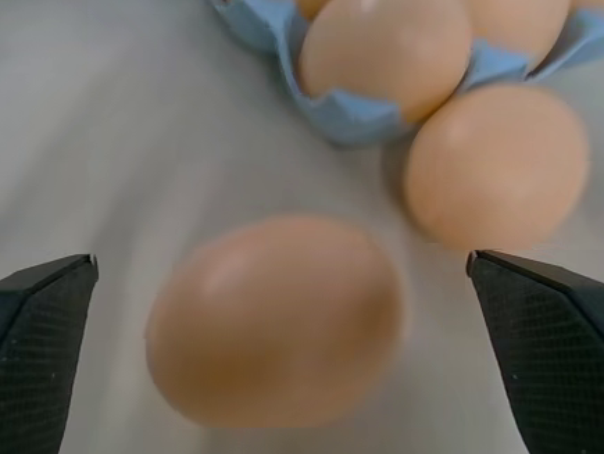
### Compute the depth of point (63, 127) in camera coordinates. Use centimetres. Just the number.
15.9

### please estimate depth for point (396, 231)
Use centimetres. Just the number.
15.9

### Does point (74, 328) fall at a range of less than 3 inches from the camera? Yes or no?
no

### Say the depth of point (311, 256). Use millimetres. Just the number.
100

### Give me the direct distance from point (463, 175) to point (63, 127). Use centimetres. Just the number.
11.4

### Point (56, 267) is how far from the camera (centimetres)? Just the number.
8.7

